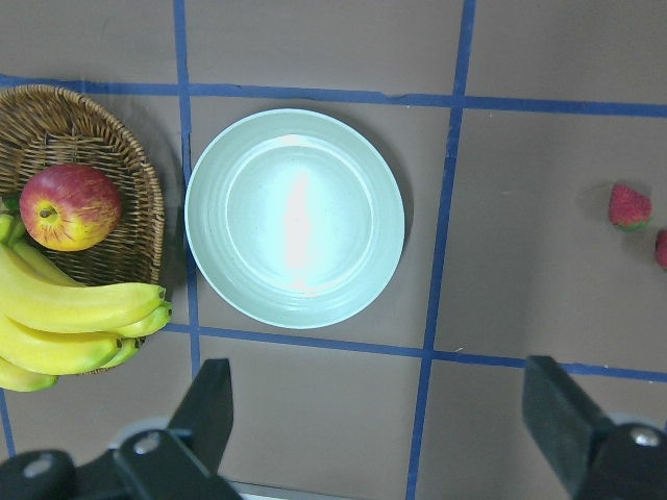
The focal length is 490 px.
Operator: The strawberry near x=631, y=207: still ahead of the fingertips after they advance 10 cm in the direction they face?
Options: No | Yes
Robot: Yes
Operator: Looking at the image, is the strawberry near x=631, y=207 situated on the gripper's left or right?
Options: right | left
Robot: right
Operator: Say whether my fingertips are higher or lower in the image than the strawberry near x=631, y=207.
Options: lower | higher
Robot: lower
